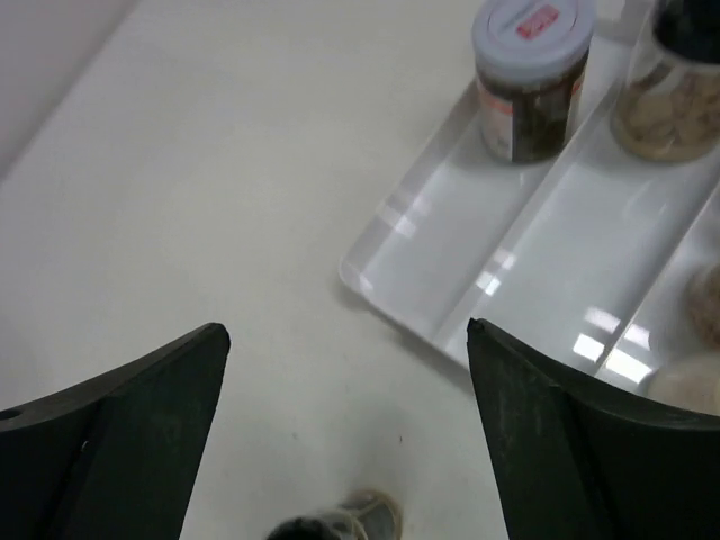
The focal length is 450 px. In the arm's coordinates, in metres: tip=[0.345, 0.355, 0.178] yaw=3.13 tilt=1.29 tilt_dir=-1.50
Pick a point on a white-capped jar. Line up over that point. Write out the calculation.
White-capped jar: pixel (531, 44)
Spot straight below the gripper: (425, 392)
Error right in the picture ≈ 0.084 m
Error up in the picture ≈ 0.156 m
Picture right, in the arm's axes = (cos(yaw), sin(yaw)) = (cos(3.13), sin(3.13)) = (-1.000, 0.012)
Picture up, in the arm's axes = (-sin(yaw), cos(yaw)) = (-0.012, -1.000)
Move = error right × picture right + error up × picture up = 0.084 × (-1.000, 0.012) + 0.156 × (-0.012, -1.000) = (-0.086, -0.155) m
New position = tip + move = (0.345, 0.355) + (-0.086, -0.155) = (0.259, 0.200) m
Length of the move = √((-0.086)² + (-0.155)²) = 0.177 m
Lined up already (within 0.02 m)? 0.177 ≥ 0.02, so no
